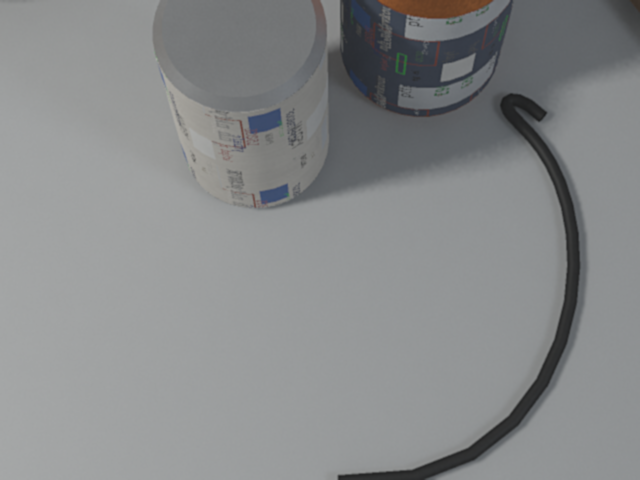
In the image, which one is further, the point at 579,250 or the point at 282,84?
the point at 579,250

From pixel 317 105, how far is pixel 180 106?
5.6cm

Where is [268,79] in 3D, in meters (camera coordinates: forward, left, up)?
(0.537, 0.019, 0.059)

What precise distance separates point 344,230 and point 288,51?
128mm

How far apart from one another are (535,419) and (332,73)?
7.20 inches

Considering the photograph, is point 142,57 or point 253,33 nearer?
point 253,33

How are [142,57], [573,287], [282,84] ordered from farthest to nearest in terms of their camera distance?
[142,57] → [573,287] → [282,84]

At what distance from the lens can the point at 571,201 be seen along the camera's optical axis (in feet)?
2.115

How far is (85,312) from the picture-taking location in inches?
25.11

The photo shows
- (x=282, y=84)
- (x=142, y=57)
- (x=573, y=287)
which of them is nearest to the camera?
(x=282, y=84)

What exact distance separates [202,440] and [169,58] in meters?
0.173

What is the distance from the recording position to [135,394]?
0.627 metres

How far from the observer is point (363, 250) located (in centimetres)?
64.5

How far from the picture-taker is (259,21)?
54.4cm

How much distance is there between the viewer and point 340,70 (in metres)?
0.670

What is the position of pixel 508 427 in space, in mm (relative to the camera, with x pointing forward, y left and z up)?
(615, -80, -79)

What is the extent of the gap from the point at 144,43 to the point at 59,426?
182 mm

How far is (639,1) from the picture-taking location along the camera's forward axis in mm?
661

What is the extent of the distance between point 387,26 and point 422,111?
0.263ft

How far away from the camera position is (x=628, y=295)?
63.7cm

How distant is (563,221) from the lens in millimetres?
644

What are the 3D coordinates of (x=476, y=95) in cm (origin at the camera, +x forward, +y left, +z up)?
(66.0, -7.1, 6.6)
